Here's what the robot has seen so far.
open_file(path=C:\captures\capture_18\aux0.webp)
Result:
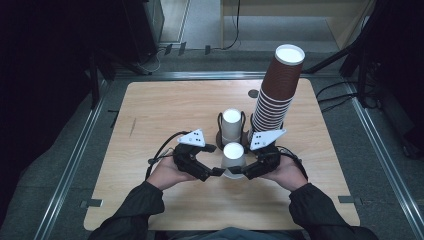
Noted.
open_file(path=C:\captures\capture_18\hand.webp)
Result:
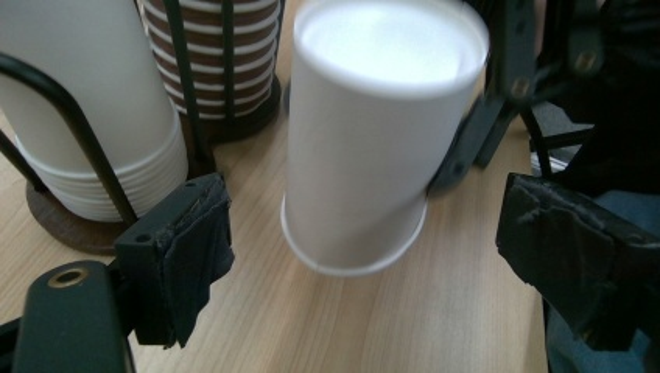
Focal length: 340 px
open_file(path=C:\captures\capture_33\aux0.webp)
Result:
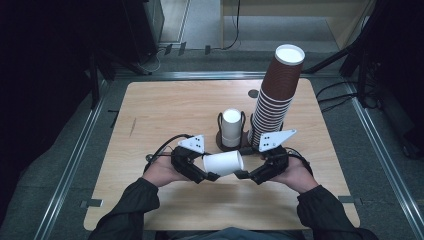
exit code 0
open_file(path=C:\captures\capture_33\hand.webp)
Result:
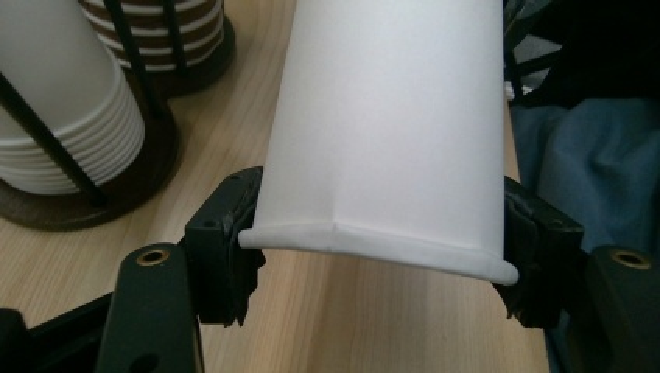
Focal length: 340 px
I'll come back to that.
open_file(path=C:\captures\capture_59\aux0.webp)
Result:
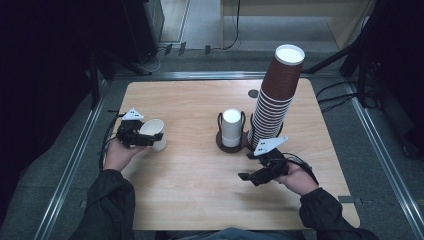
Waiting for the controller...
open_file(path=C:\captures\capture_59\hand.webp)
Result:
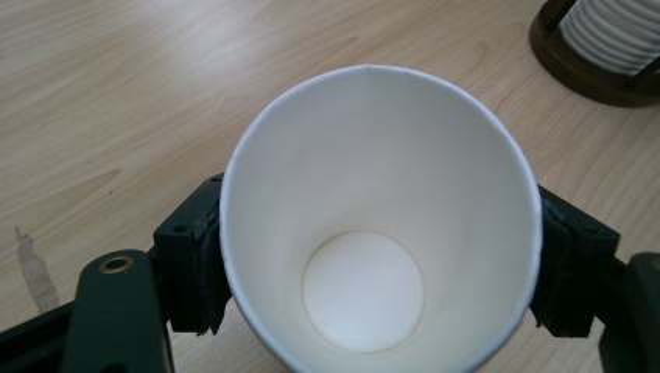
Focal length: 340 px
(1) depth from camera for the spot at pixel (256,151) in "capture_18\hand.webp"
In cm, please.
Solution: 26.0 centimeters
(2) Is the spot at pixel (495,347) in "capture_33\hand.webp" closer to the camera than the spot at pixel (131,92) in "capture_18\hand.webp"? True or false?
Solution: False
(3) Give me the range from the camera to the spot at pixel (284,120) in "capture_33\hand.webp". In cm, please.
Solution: 7.9 centimeters
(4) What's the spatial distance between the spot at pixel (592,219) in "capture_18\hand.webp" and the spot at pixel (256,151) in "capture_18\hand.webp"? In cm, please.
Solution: 22.3 centimeters
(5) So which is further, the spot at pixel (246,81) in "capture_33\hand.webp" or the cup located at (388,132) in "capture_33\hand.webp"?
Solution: The spot at pixel (246,81) in "capture_33\hand.webp"
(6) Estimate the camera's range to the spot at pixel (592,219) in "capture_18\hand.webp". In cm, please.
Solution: 7.1 centimeters
